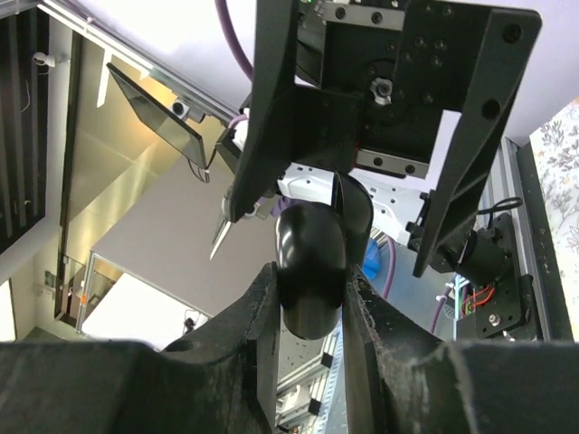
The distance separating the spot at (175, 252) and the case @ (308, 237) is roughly 2321 millimeters.
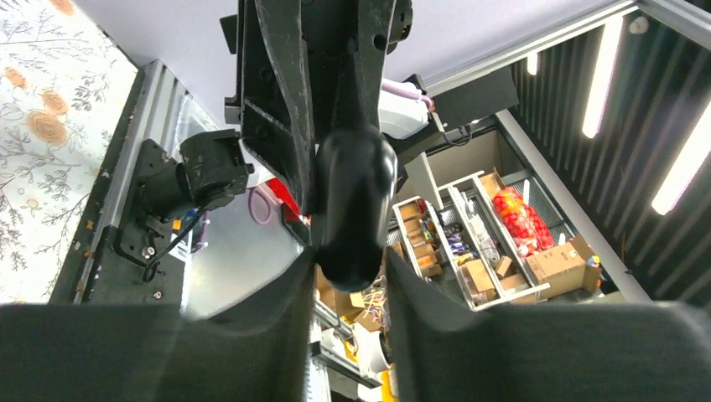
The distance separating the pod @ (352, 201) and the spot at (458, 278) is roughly 3947 millimeters.
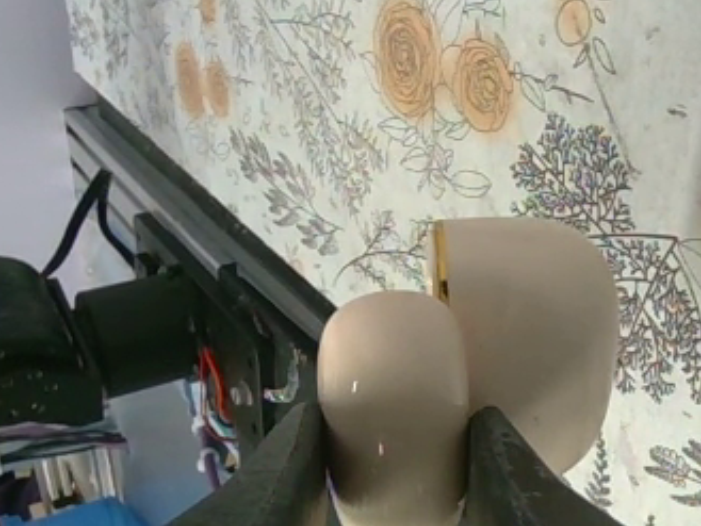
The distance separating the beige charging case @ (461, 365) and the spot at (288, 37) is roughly 263 millimeters.
